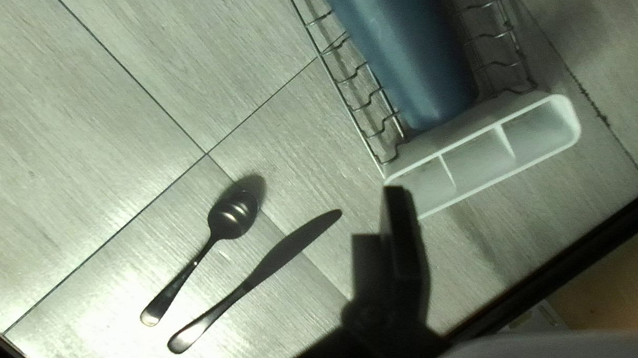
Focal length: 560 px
Q1. i need the depth for the spot at <567, 194>
Report lengths in mm. Tell me briefly.
A1. 552 mm or so.

Q2. i need the depth for the spot at <166, 81>
Report lengths in mm. Tell me briefly.
A2. 532 mm or so.

Q3. i need the depth for the spot at <281, 247>
Report lengths in mm. Tell me briefly.
A3. 578 mm or so.

